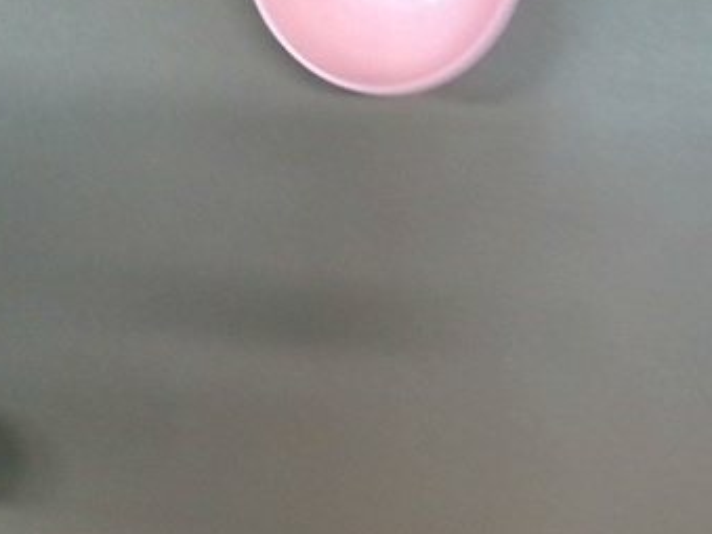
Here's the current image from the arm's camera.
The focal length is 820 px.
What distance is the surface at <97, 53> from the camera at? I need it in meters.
~0.493 meters
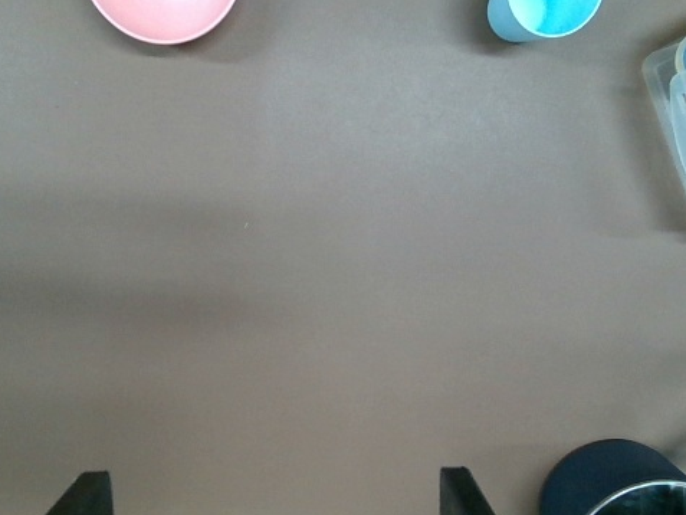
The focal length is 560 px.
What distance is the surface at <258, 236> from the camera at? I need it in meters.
~0.542 meters
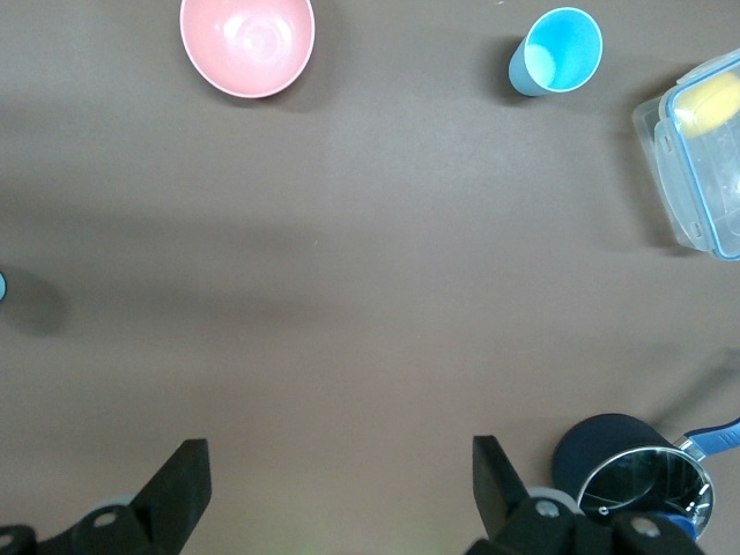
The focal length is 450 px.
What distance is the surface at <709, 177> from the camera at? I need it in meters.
~0.471 meters
